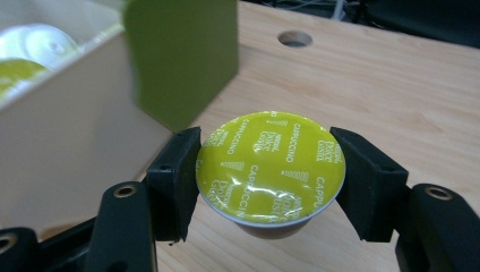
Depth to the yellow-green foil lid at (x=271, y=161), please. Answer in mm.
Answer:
76
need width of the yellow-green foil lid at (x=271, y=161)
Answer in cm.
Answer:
4.7
